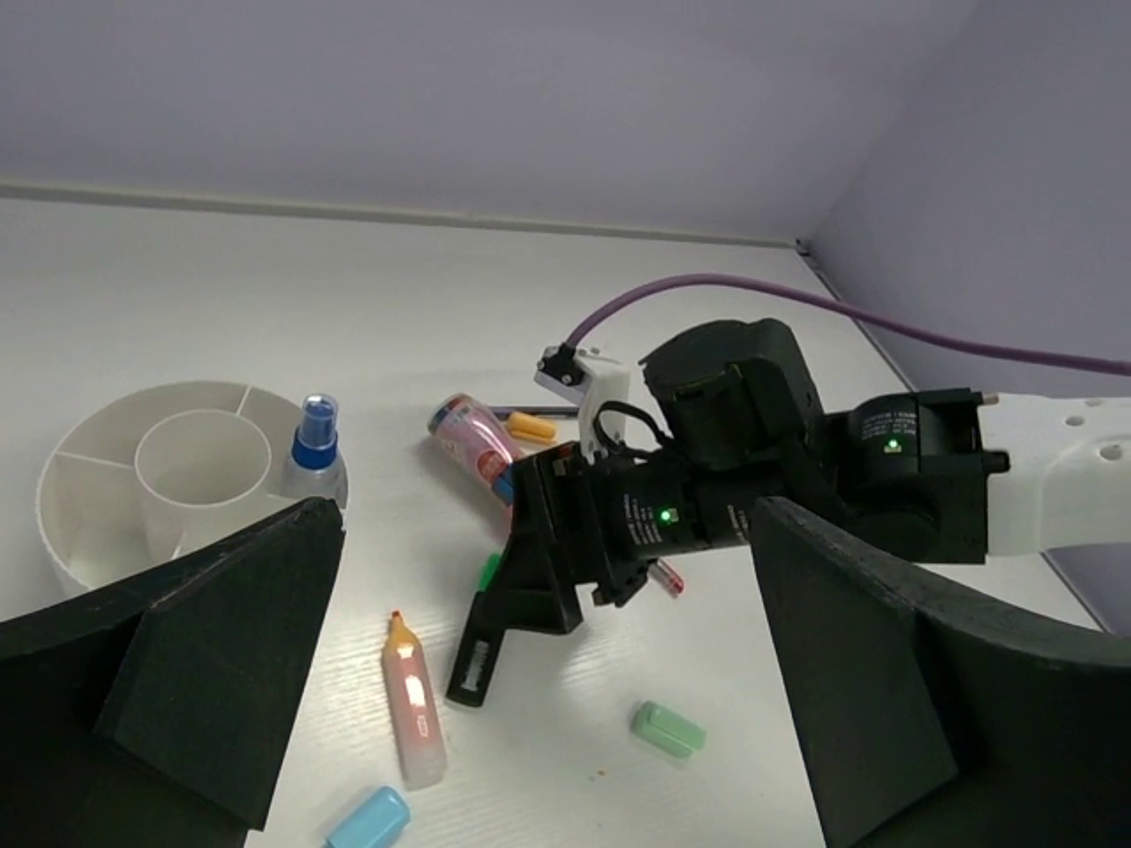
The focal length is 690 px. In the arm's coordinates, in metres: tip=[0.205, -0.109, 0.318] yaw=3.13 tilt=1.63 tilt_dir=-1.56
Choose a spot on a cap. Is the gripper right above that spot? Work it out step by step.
Cap: pixel (375, 817)
Where the gripper would land: (372, 830)
Error right in the image ≈ 0.000 m
Error up in the image ≈ 0.007 m
Image right, in the arm's axes = (cos(yaw), sin(yaw)) = (cos(3.13), sin(3.13)) = (-1.000, 0.012)
Image up, in the arm's axes = (-sin(yaw), cos(yaw)) = (-0.012, -1.000)
Move = error right × image right + error up × image up = 0.000 × (-1.000, 0.012) + 0.007 × (-0.012, -1.000) = (0.000, -0.007) m
New position = tip + move = (0.205, -0.109) + (0.000, -0.007) = (0.205, -0.116) m
Length of the move = √(0.000² + (-0.007)²) = 0.007 m
Lined up (within 0.02 m)? 0.007 < 0.02, so yes
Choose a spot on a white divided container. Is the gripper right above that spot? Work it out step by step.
White divided container: pixel (92, 495)
Where the gripper would land: (372, 830)
Error right in the image ≈ -0.181 m
Error up in the image ≈ 0.136 m
Image right, in the arm's axes = (cos(yaw), sin(yaw)) = (cos(3.13), sin(3.13)) = (-1.000, 0.012)
Image up, in the arm's axes = (-sin(yaw), cos(yaw)) = (-0.012, -1.000)
Move = error right × image right + error up × image up = -0.181 × (-1.000, 0.012) + 0.136 × (-0.012, -1.000) = (0.179, -0.138) m
New position = tip + move = (0.205, -0.109) + (0.179, -0.138) = (0.384, -0.247) m
Length of the move = √(0.179² + (-0.138)²) = 0.226 m
Lined up (within 0.02 m)? 0.226 ≥ 0.02, so no
